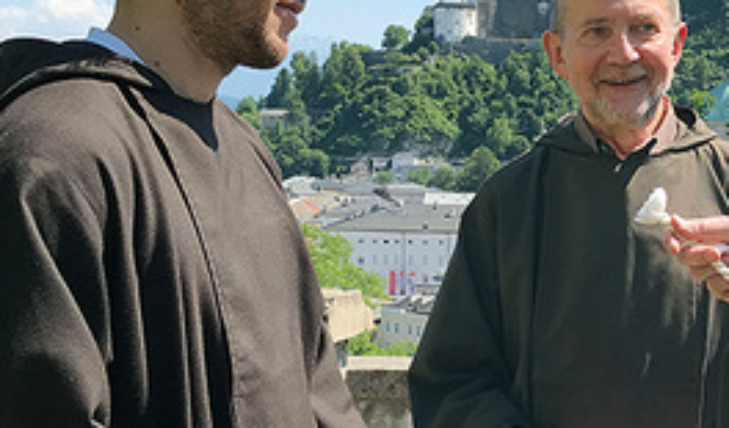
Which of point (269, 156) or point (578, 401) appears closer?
point (269, 156)

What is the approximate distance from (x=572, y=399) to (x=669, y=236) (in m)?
0.61

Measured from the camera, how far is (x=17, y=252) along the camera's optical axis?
154 centimetres

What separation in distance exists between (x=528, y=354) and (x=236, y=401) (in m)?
1.15

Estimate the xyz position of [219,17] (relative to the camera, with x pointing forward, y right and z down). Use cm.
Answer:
(190, -22, -31)

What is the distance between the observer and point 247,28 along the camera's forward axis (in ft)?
6.23

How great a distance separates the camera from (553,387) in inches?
105

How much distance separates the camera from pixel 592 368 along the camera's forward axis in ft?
8.64

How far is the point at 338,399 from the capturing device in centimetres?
216

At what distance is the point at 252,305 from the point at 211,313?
0.28ft

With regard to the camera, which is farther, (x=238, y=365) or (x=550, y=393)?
(x=550, y=393)

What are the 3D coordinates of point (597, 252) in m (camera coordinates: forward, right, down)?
(2.73, 0.55, 0.09)

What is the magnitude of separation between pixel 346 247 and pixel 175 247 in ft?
179

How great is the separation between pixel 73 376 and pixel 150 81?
526 millimetres

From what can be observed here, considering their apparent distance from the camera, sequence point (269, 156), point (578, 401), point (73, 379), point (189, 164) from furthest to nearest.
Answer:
point (578, 401) → point (269, 156) → point (189, 164) → point (73, 379)

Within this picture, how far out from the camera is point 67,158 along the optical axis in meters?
1.62

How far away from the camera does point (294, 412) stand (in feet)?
6.13

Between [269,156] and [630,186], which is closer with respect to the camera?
[269,156]

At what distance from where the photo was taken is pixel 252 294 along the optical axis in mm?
1821

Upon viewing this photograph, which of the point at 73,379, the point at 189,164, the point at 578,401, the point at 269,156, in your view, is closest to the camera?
the point at 73,379

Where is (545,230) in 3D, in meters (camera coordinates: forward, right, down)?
(2.83, 0.44, 0.04)

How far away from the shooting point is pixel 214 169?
1894 millimetres

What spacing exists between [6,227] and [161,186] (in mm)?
247
